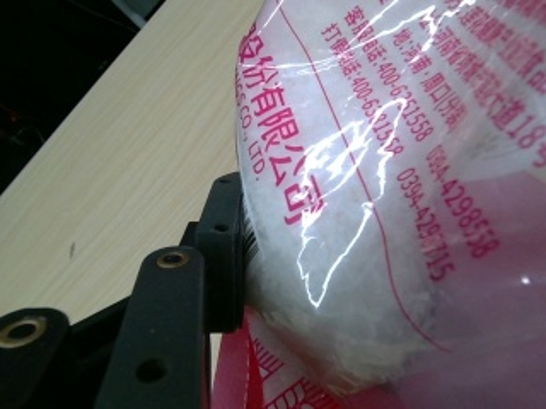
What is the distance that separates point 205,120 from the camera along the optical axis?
294mm

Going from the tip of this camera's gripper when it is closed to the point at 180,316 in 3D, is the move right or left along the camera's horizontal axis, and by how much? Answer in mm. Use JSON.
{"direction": "left", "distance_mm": 23}

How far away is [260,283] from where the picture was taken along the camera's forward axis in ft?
0.216

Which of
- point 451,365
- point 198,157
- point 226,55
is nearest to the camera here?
point 451,365

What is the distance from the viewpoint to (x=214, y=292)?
69mm

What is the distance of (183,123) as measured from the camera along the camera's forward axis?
0.309m

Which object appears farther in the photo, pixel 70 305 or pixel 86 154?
pixel 86 154

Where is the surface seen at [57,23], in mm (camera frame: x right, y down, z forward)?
(-739, -623, 1266)

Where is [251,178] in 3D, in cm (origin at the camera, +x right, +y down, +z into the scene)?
(-0.4, -0.5, 6.9)

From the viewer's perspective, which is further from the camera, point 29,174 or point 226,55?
point 29,174

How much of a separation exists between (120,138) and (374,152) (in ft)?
1.128

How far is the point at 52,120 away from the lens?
1.471 m

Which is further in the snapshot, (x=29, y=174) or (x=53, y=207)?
(x=29, y=174)

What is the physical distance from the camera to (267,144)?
0.068 meters

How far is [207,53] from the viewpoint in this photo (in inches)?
13.34

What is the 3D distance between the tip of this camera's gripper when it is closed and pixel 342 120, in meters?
0.054

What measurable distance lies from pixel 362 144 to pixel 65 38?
1569mm

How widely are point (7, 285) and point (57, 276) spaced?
85 millimetres

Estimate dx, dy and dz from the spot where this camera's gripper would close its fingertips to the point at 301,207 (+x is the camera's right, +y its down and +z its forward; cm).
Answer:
(-0.6, -0.7, -5.1)

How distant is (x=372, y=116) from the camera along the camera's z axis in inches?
2.46

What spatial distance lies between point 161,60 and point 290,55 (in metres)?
0.355

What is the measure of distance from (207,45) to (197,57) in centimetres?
1.5

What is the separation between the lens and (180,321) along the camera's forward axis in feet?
0.162

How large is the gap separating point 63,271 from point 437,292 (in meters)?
0.327

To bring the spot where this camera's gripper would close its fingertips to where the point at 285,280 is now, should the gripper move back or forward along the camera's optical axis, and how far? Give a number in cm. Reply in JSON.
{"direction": "back", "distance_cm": 5.2}

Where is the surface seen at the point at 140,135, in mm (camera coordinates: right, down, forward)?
(-121, -63, 339)

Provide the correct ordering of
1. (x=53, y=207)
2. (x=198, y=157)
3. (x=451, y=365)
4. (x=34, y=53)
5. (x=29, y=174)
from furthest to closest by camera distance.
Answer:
1. (x=34, y=53)
2. (x=29, y=174)
3. (x=53, y=207)
4. (x=198, y=157)
5. (x=451, y=365)
